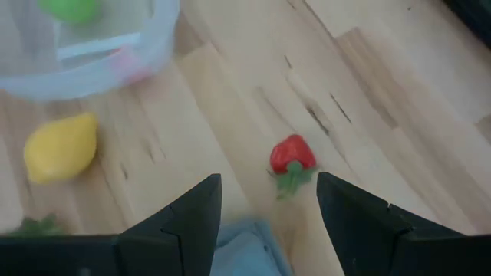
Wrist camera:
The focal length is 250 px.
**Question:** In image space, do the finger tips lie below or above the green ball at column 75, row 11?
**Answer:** below

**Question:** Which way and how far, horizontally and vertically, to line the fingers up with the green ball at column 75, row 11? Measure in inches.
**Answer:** 6.4 inches to the left, 3.3 inches up

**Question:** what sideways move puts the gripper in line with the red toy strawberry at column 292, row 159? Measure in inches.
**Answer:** 0.8 inches to the right

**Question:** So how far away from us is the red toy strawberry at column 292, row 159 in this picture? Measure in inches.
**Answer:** 6.6 inches

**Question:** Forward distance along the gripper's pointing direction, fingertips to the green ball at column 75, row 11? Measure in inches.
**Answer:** 5.8 inches

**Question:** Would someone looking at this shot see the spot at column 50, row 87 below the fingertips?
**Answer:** no

